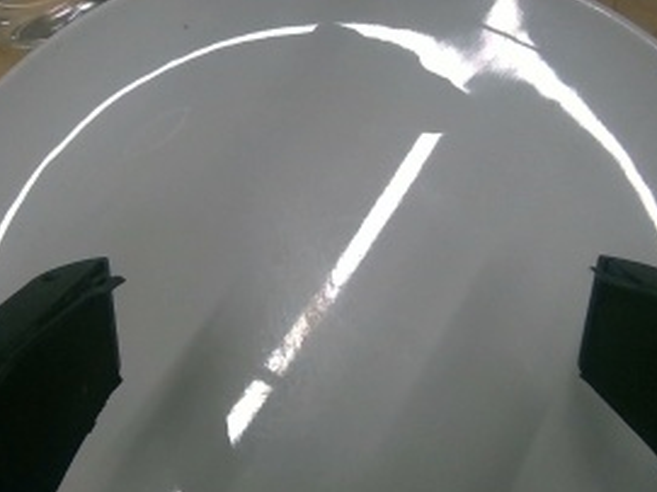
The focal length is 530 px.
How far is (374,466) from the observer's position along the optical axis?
0.112 meters

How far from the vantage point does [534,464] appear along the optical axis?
109 mm

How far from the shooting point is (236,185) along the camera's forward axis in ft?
0.468

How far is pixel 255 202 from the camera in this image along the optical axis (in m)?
0.140

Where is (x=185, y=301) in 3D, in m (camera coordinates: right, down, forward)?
(-0.036, 0.014, 0.129)

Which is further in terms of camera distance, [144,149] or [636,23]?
[636,23]

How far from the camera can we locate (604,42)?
0.446 feet

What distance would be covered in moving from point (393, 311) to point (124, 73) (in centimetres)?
10.2

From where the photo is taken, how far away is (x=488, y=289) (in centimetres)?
12.8

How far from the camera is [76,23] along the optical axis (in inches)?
5.76

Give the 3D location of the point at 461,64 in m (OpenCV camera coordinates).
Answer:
(0.037, -0.050, 0.149)

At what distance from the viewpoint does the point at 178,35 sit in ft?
0.502

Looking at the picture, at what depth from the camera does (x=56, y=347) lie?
67 millimetres

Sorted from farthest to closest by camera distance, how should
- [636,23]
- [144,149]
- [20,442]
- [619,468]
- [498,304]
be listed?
[636,23]
[144,149]
[498,304]
[619,468]
[20,442]

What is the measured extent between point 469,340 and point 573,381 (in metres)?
0.023

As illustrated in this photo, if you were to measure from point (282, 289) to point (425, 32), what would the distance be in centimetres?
8.4

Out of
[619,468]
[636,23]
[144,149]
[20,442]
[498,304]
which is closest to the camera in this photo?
[20,442]

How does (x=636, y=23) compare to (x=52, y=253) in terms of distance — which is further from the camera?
(x=636, y=23)

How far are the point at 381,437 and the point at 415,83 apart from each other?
9.5 centimetres

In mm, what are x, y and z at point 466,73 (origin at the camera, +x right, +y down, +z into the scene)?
(38, -48, 148)

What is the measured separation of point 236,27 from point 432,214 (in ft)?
0.264

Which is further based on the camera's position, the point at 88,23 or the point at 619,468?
the point at 88,23

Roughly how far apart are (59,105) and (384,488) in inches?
5.11
